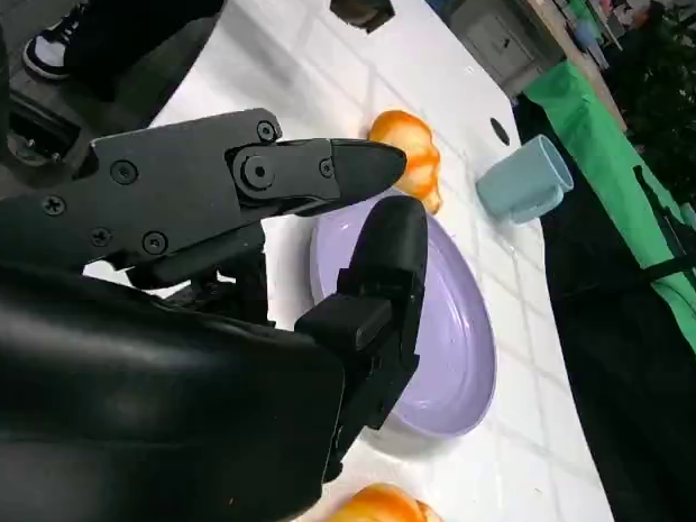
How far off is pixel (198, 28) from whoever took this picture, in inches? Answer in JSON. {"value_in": 47.0}
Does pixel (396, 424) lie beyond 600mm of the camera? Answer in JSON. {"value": false}
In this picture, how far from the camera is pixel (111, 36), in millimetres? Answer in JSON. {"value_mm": 822}
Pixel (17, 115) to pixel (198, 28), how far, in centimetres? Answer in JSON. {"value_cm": 59.8}
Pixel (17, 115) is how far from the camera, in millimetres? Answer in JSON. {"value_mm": 762}
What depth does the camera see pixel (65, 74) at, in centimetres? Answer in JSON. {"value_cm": 88.0}
